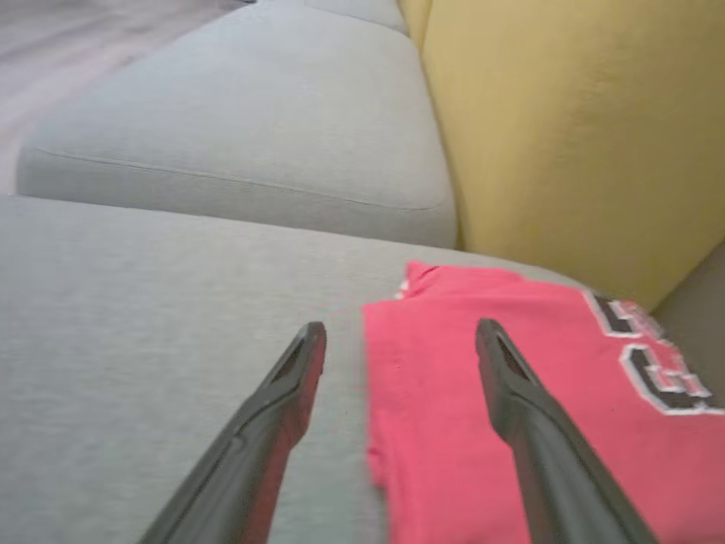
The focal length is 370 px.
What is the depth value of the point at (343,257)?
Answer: 29.0 centimetres
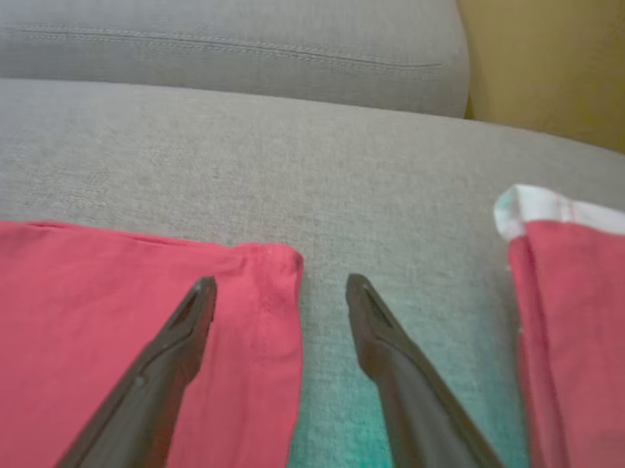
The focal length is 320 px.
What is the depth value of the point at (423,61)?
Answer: 32.4 centimetres
